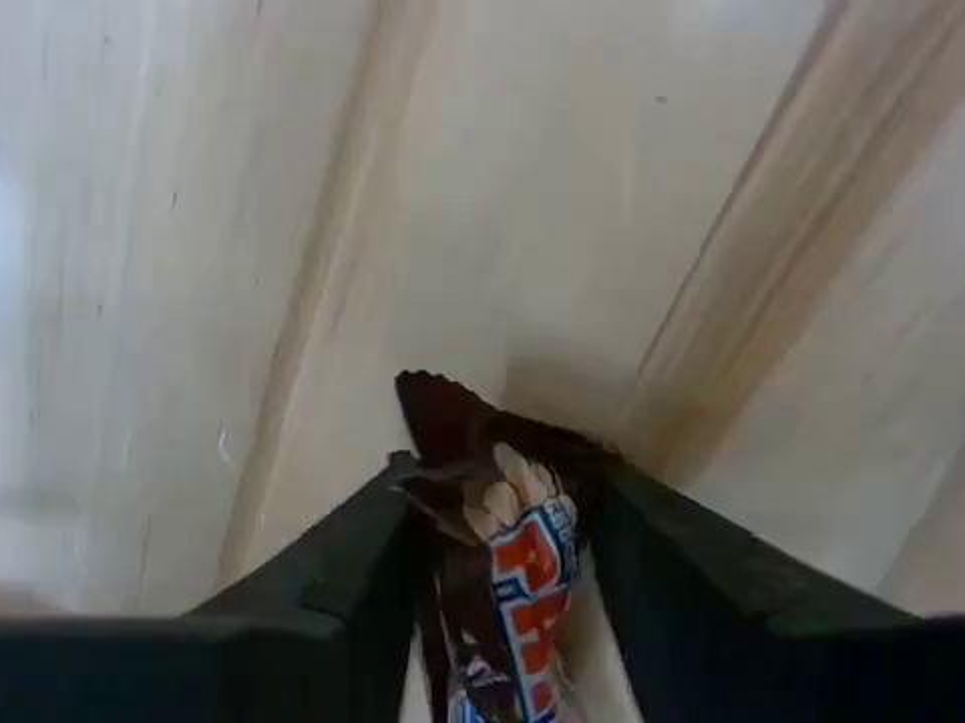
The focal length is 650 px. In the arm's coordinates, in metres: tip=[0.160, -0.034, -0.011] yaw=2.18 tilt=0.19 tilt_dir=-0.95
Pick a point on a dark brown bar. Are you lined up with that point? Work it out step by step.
Dark brown bar: at (491, 573)
Where the gripper would land: (508, 481)
Gap right in the picture ~ 0.000 m
Gap up in the picture ~ 0.000 m
Picture right, in the arm's axes = (cos(yaw), sin(yaw)) = (cos(2.18), sin(2.18)) = (-0.572, 0.820)
Picture up, in the arm's axes = (-sin(yaw), cos(yaw)) = (-0.820, -0.572)
Move = gap right * picture right + gap up * picture up = 0.000 * (-0.572, 0.820) + 0.000 * (-0.820, -0.572) = (0.000, 0.000) m
Target = tip + move = (0.160, -0.034) + (0.000, 0.000) = (0.160, -0.034) m
Distance to move = sqrt(0.000**2 + 0.000**2) = 0.000 m
Lined up (within 0.02 m)? 0.000 < 0.02, so yes
